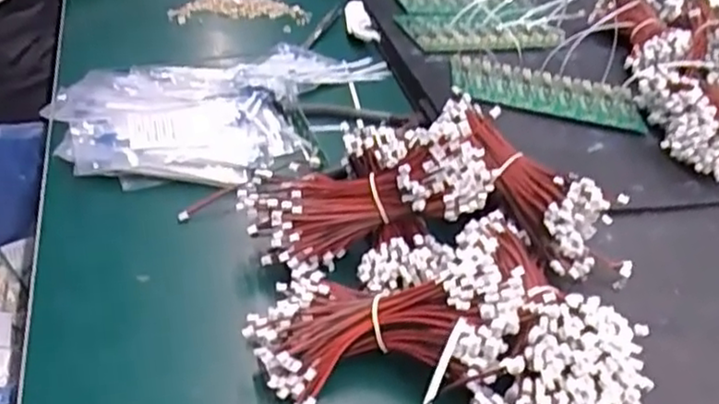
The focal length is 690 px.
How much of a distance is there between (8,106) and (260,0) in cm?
40.0

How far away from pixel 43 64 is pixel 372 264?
716mm

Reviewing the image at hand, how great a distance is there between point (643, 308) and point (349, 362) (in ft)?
0.746

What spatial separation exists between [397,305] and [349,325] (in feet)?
0.108

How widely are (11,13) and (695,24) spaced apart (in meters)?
0.858

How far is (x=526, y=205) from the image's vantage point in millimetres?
512

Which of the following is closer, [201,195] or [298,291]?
[298,291]

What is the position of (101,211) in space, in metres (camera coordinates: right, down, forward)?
(-0.203, 0.008, 0.542)

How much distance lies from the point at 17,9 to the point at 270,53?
42.3 centimetres

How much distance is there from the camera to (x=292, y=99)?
65.5 centimetres

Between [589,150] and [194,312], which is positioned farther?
[589,150]

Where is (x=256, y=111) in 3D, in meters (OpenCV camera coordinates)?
(-0.092, -0.081, 0.612)

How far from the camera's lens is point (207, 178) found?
22.41 inches

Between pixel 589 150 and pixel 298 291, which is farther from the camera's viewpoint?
pixel 589 150

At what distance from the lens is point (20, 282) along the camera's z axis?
0.852 meters

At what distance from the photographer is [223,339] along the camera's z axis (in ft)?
1.608

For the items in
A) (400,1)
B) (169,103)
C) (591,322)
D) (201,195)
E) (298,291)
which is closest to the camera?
(591,322)

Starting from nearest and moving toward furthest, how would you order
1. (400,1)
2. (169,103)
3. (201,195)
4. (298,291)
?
(298,291) < (201,195) < (169,103) < (400,1)

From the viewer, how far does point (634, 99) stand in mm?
716

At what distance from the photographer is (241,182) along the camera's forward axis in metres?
0.574

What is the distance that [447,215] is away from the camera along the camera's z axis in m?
0.502

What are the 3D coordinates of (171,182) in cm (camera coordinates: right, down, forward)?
(-15.4, -1.6, 56.3)

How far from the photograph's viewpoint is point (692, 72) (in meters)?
0.692
